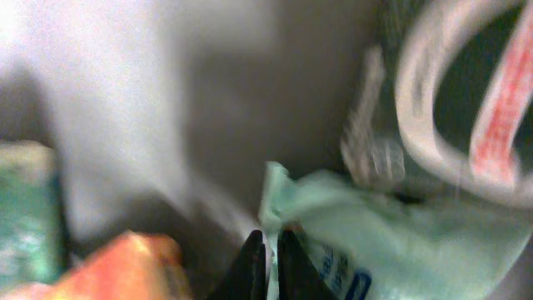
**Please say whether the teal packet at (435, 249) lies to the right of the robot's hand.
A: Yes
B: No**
A

